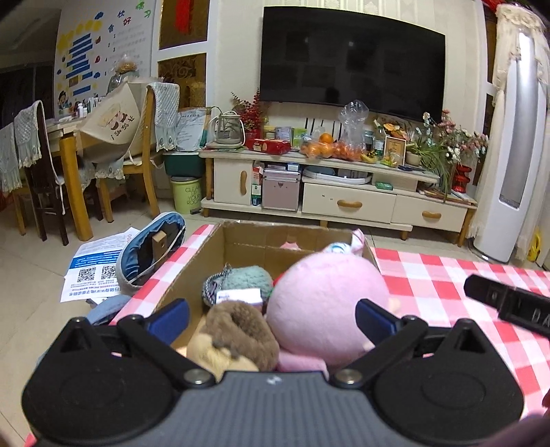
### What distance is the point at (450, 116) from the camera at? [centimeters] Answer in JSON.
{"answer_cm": 120.3}

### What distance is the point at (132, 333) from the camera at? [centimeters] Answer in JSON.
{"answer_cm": 7.8}

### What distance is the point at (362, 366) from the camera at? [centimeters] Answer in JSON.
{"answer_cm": 6.5}

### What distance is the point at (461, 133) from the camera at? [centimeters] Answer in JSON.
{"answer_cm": 117.0}

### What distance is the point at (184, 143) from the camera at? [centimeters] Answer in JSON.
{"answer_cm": 144.9}

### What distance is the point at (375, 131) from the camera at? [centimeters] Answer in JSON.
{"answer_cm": 133.7}

